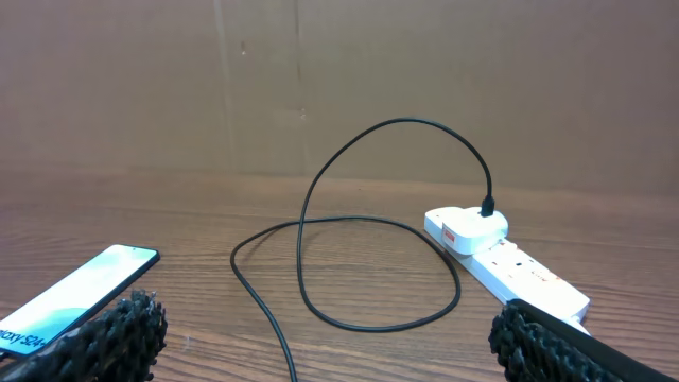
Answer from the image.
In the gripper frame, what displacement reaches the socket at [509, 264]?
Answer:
right: 0.182m, then down: 0.152m, then forward: 0.226m
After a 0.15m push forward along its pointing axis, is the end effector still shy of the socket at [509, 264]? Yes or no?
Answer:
yes
